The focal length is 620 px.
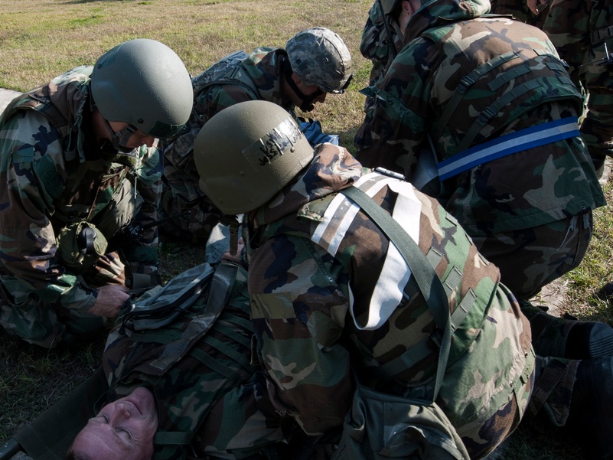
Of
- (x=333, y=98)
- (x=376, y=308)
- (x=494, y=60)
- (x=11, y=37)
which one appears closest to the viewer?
(x=376, y=308)

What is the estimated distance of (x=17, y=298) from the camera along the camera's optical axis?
125 inches

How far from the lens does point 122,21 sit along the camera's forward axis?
39.7 feet

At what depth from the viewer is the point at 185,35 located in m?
10.2

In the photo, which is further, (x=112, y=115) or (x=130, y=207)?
(x=130, y=207)

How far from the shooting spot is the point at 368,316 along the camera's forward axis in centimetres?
189

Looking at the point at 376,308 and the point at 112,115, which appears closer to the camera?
the point at 376,308

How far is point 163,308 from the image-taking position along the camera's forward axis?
2928mm

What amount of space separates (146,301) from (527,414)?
5.98ft

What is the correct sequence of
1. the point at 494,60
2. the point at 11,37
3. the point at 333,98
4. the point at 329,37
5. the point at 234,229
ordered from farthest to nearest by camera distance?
1. the point at 11,37
2. the point at 333,98
3. the point at 329,37
4. the point at 494,60
5. the point at 234,229

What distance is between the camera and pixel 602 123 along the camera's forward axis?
15.0 ft

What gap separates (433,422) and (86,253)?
2186mm

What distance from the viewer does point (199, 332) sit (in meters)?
2.84

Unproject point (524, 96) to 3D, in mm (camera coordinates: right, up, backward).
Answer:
(947, 582, -2747)

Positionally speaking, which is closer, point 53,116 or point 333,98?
point 53,116

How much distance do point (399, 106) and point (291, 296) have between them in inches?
56.4

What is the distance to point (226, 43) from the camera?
9.51 m

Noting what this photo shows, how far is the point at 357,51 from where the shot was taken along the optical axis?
9.14 meters

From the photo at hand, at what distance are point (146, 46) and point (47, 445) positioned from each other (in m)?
1.81

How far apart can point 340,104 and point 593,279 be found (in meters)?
3.58

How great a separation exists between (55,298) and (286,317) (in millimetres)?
1627

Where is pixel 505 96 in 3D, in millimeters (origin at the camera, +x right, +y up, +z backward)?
(867, 581, -2754)

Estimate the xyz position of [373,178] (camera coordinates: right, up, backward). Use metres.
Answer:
(0.22, 0.17, -2.05)
